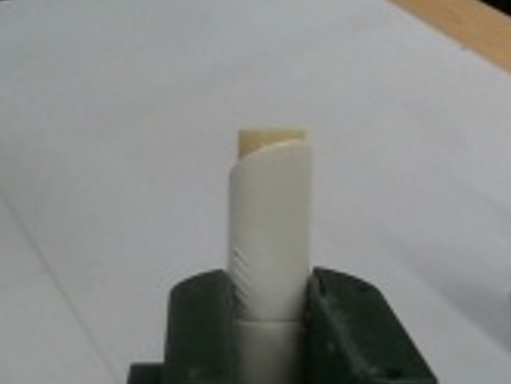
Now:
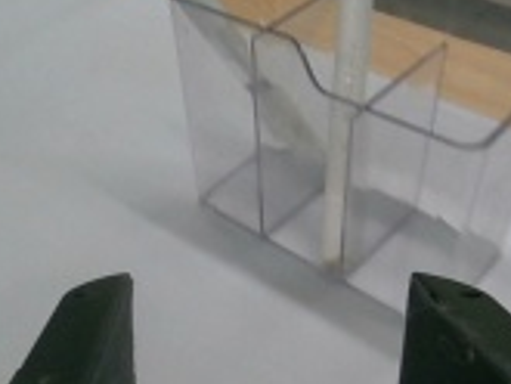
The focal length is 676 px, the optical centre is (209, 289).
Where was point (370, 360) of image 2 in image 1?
out of view
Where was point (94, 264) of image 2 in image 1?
hidden
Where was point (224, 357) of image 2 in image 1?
out of view
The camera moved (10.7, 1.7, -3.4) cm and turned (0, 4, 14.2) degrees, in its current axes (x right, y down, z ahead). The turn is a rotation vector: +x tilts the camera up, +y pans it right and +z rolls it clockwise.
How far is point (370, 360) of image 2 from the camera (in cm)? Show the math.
Same point in image 1: out of view, so can't triangulate
Depth ≈ 25.0 cm
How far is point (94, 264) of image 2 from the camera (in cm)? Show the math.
Same point in image 1: hidden, so can't triangulate
Depth ≈ 29.7 cm
